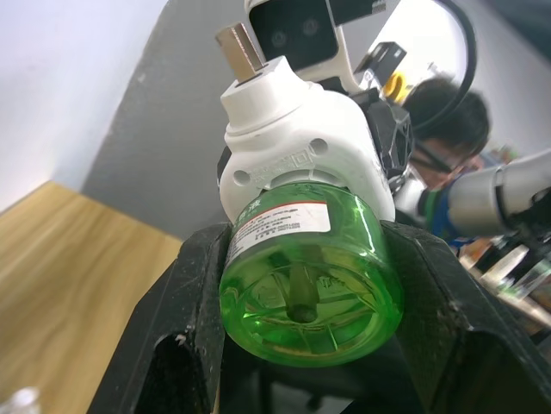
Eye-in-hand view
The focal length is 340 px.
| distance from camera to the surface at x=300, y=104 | 10 cm |
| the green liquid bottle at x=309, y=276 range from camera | 8 cm |
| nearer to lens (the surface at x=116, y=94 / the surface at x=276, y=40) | the surface at x=276, y=40 |
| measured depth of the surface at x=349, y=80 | 18 cm |
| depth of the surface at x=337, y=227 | 8 cm |
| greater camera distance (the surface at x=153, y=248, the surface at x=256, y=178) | the surface at x=153, y=248 |
